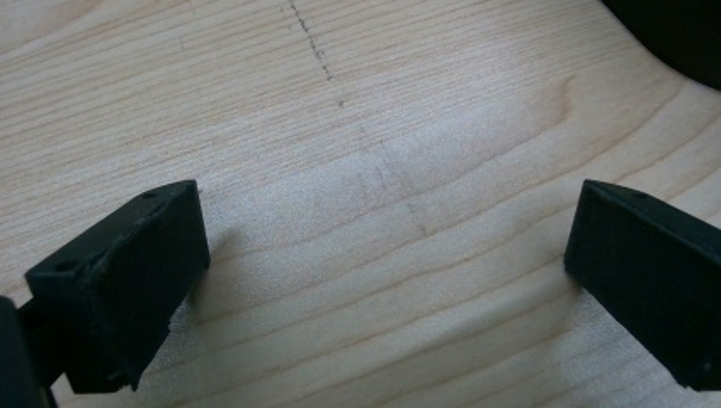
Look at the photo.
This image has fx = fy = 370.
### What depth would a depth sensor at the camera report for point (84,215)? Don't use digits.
ten centimetres

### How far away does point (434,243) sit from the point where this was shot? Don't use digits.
ten centimetres

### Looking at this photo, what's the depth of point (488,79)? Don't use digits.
twelve centimetres

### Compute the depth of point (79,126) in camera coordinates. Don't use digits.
eleven centimetres

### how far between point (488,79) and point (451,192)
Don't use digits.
four centimetres

